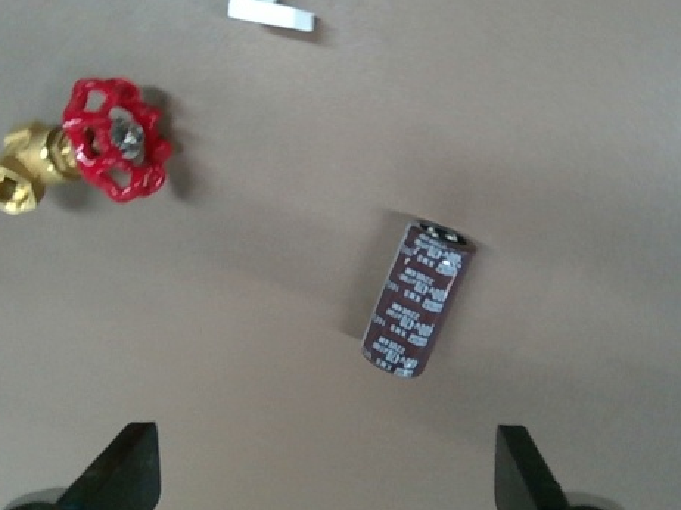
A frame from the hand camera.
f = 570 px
Question: How far are you from the red-handled brass valve near (108, 143)? Measure from the fingertips.
Answer: roughly 14.1 cm

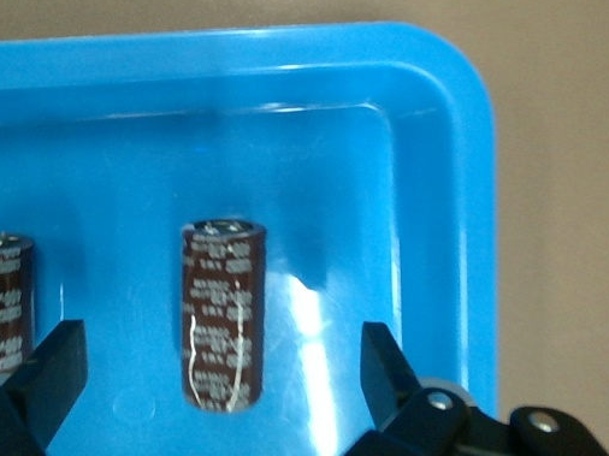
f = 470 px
Question: How far are you from the brown capacitor near (223, 250)? Measure from the fingertips.
Answer: roughly 4.0 cm

